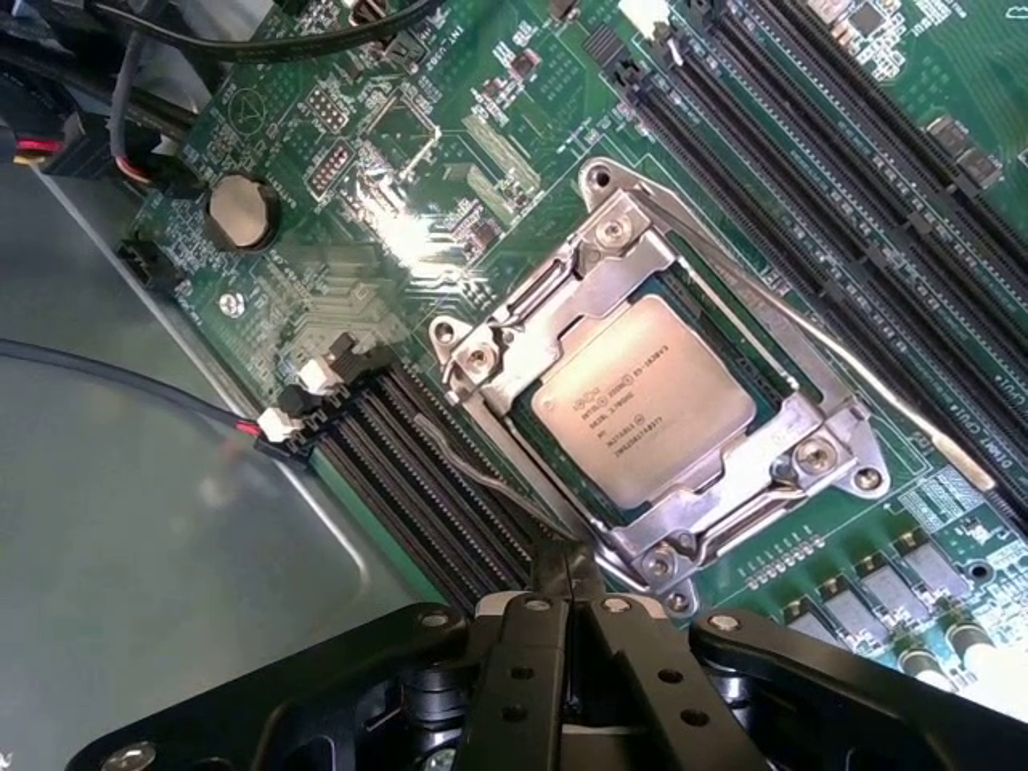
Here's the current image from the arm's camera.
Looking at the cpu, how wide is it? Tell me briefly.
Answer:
1.7 in wide.
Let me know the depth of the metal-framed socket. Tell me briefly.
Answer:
That's 6.4 in.
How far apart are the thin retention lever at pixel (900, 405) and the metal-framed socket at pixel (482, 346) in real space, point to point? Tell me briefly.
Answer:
Just about 3.8 in.
